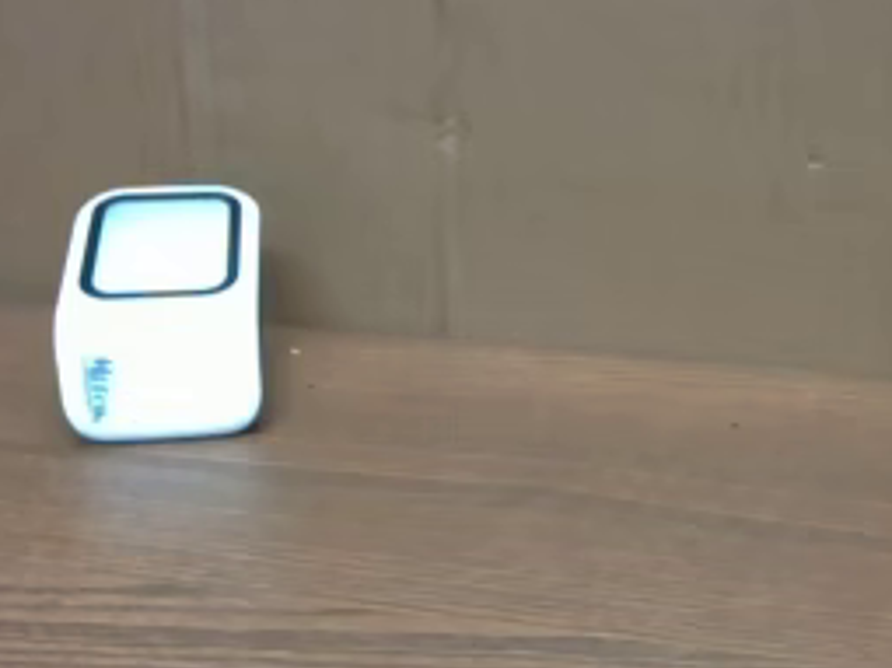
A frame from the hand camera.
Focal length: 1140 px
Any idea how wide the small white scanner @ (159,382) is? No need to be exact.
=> 9 cm.
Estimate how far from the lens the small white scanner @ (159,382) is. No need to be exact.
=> 52 cm.
